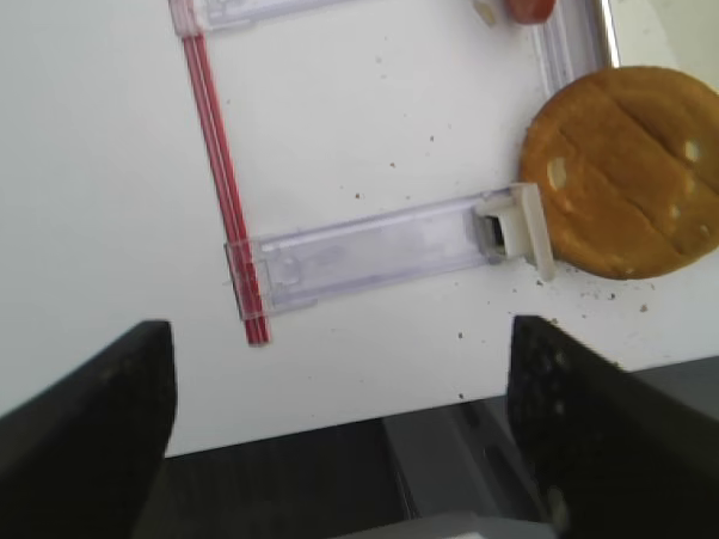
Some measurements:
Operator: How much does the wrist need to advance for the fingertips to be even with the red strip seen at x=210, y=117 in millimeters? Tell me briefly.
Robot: That'd be 183mm.
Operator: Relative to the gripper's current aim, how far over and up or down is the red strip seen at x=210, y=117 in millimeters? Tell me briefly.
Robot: You'd go 61mm left and 14mm up.
